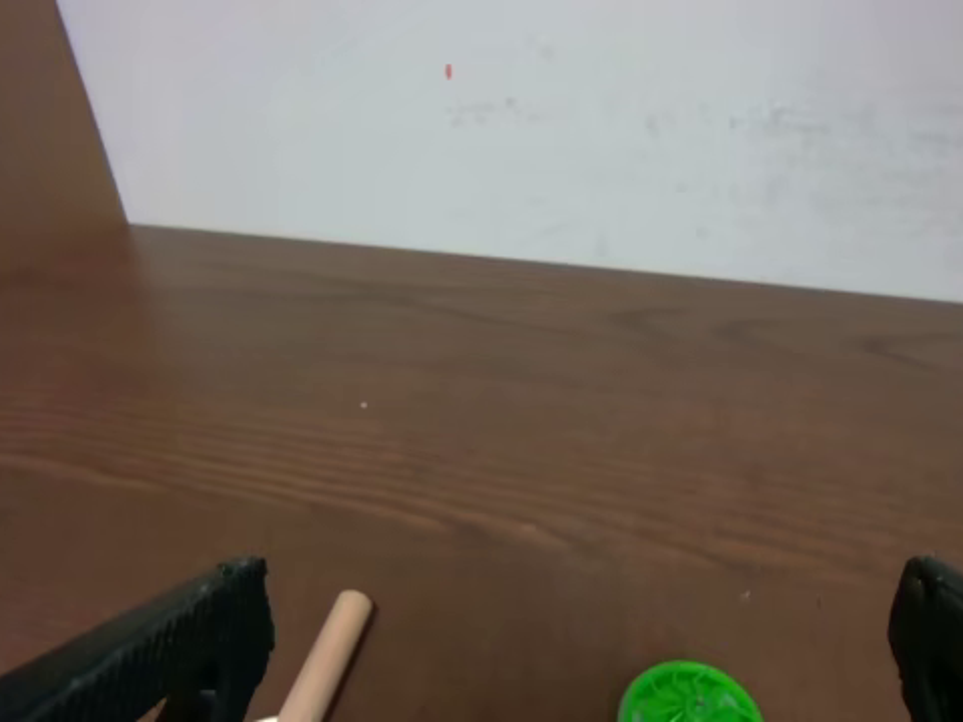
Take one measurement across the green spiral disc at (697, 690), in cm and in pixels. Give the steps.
Physical span: about 4.3 cm
Edges: (626, 690), (745, 690)
Span in pixels = 745 - 626 = 119 px
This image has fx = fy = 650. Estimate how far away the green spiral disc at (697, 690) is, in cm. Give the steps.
Depth = focal length * physical span / span in pixels = 650 * 4.3 / 119 = 23.5 cm
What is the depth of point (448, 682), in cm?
26.0
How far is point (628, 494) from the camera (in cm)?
35.8
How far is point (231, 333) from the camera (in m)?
0.485
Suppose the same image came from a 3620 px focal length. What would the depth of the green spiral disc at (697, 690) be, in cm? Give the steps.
Depth = focal length * physical span / span in pixels = 3620 * 4.3 / 119 = 130.8 cm
